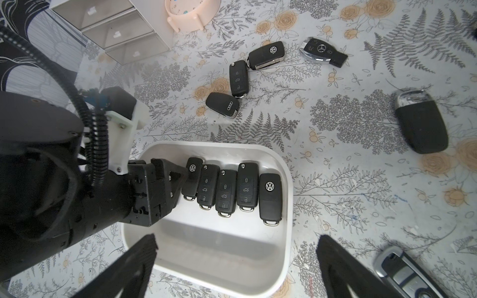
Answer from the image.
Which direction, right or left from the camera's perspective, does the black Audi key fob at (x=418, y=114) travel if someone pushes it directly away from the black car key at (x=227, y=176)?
right
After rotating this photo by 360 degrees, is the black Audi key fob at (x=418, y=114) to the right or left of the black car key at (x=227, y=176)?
right
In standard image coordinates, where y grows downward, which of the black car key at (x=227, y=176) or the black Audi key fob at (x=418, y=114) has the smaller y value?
the black Audi key fob
